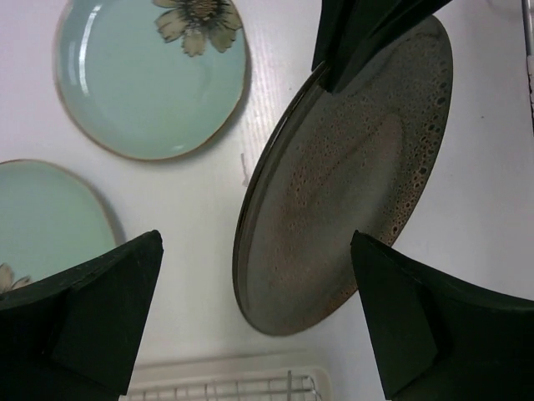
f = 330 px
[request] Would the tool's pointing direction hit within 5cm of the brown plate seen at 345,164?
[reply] No.
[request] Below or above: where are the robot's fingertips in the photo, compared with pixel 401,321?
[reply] Above.
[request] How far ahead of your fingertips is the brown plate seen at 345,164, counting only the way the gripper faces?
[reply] 7.5cm.
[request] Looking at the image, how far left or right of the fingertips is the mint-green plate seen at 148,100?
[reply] 11.8cm to the left.
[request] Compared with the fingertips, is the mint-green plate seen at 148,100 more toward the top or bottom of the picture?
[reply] Top.
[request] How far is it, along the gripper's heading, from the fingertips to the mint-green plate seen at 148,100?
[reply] 21.8cm.
